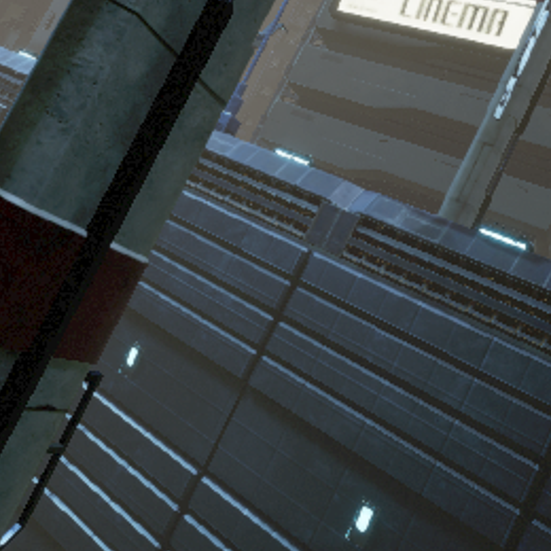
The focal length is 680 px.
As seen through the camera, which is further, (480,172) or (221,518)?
(480,172)

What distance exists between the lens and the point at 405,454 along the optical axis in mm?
16312

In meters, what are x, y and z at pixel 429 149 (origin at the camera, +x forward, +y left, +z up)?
(29.27, -6.00, 5.34)

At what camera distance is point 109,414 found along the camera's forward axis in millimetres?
18553

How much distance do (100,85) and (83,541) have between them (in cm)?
1581

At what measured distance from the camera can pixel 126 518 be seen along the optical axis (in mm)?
17944

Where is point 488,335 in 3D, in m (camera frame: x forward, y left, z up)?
(16.26, -4.23, -1.05)

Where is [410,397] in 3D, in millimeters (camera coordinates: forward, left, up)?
(16486, -2649, -2407)

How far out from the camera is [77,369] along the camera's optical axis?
6551 millimetres

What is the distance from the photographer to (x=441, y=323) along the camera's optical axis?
16.5 meters

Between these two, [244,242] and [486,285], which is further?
[244,242]

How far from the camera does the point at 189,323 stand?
18.3m

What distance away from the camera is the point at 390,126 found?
3135 cm

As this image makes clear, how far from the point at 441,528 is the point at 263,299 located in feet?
19.0

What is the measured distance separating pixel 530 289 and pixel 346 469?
5598 mm

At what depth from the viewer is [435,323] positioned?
16559mm

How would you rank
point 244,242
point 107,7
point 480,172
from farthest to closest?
point 480,172 > point 244,242 > point 107,7

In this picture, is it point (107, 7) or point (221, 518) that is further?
point (221, 518)

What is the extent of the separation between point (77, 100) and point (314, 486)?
13.5 m

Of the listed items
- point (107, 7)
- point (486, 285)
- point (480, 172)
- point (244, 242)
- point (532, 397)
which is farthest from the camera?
point (480, 172)

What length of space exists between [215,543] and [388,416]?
496cm

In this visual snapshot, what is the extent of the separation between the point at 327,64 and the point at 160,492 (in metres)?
20.8

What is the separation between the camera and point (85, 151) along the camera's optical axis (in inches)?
206
